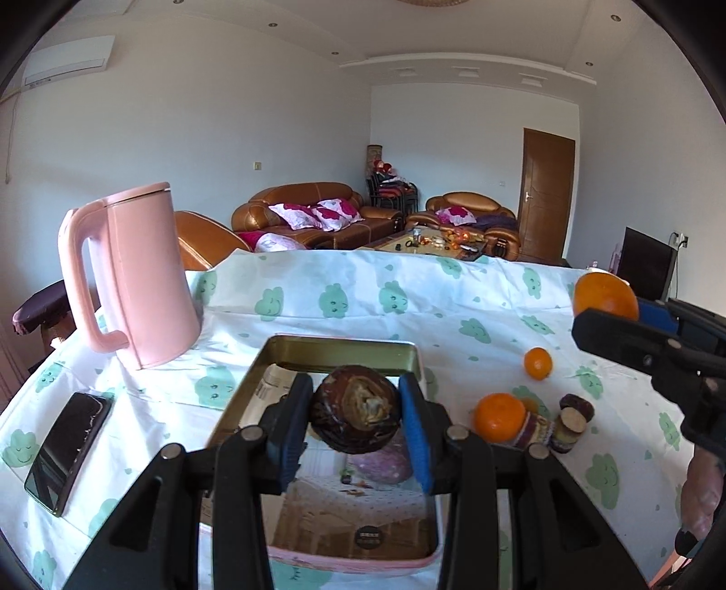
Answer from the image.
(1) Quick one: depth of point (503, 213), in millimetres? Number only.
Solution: 3407
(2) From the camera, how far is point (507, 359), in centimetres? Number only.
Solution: 30.8
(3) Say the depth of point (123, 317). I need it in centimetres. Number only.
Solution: 23.6
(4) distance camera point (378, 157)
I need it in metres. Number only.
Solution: 4.253
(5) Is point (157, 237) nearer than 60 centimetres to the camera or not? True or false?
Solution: true
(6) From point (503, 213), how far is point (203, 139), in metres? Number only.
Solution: 3.834
